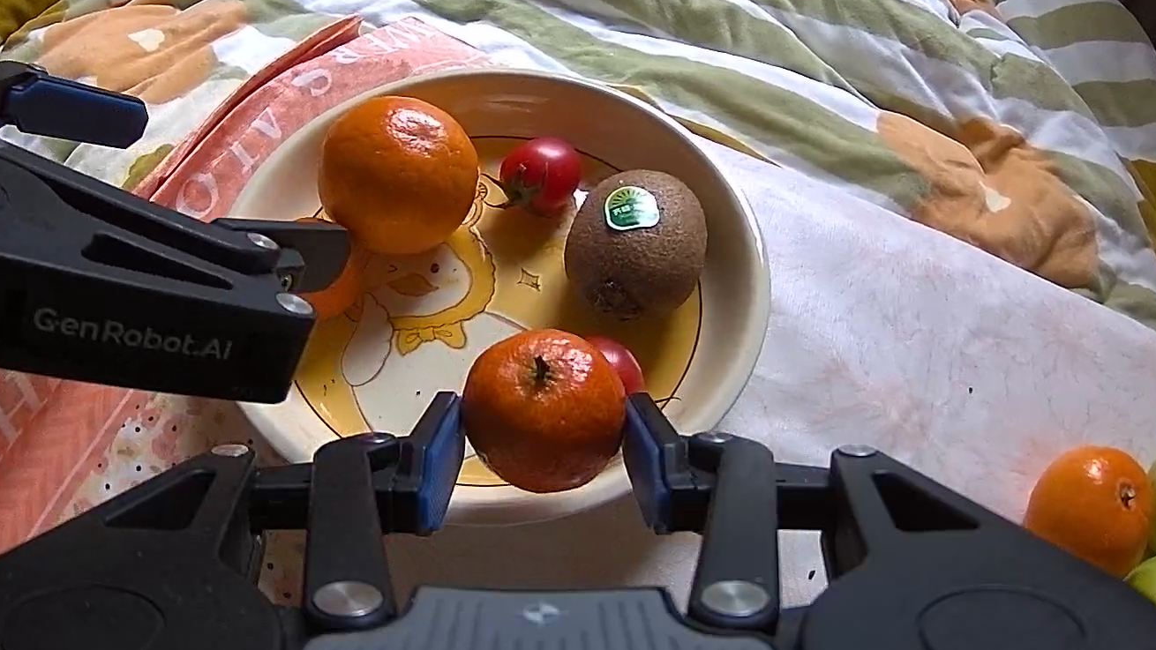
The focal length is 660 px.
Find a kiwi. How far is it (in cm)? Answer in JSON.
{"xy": [634, 253], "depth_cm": 21.7}
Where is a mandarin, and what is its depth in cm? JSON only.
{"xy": [545, 400], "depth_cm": 13.2}
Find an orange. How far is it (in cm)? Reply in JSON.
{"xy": [398, 173], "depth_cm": 22.5}
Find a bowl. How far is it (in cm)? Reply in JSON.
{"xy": [428, 312], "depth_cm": 24.4}
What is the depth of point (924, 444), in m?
0.22
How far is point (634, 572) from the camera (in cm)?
19.0
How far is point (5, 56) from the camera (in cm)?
57.6
